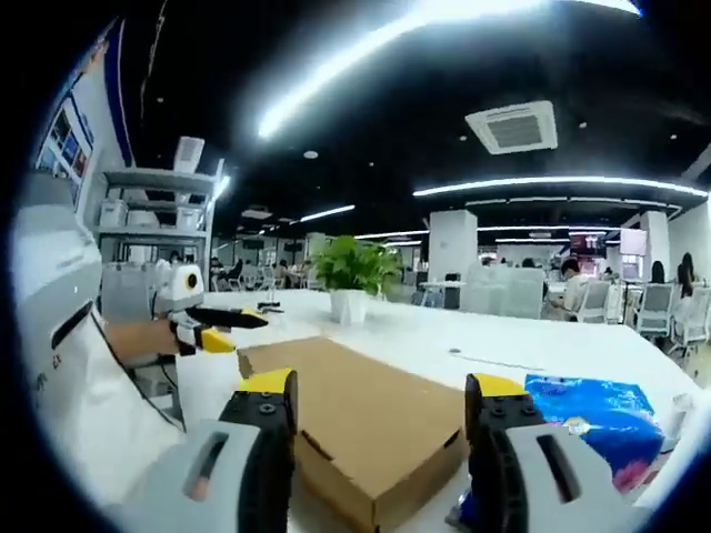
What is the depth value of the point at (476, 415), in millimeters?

I'd say 76 mm.

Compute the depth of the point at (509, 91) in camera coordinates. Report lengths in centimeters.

About 144.0 cm from the camera.

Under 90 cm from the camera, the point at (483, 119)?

Nope.

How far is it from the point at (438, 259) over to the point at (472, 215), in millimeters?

It's about 1483 mm.

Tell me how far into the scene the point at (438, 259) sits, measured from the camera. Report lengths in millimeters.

About 5597 mm.

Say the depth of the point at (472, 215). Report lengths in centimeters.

Around 553.5 cm.

